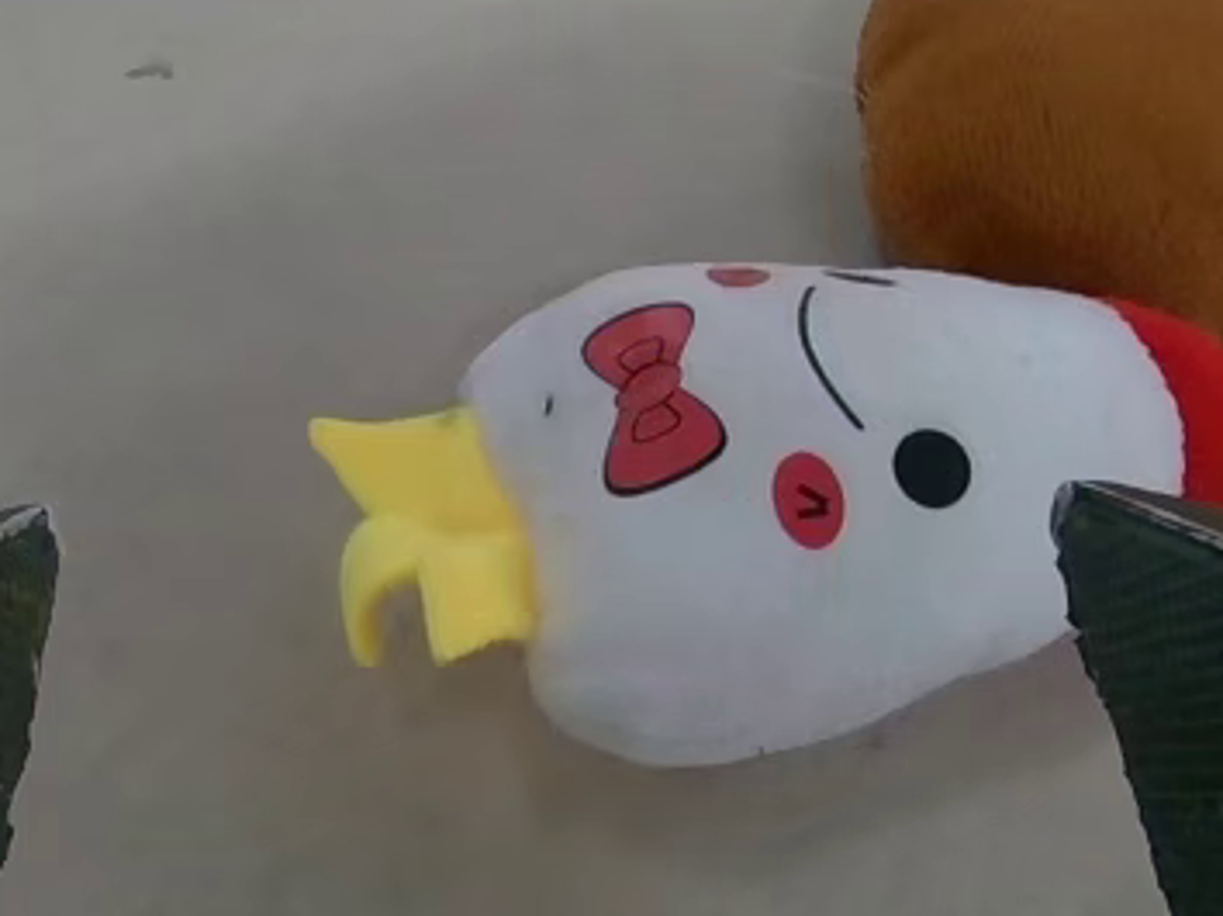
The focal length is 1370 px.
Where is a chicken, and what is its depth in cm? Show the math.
Location: (827, 499)
Opposite edges: (762, 267), (942, 686)
Size in pixels = √((942 - 762)² + (686 - 267)²) = 456 px
Real size ≈ 5.2 cm
Depth = focal length × real size / size in pixels = 1370 × 5.2 / 456 = 15.6 cm
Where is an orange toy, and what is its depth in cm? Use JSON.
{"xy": [1155, 119], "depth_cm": 18.4}
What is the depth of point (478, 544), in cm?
15.2
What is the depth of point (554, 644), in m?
0.15
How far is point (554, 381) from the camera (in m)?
0.16
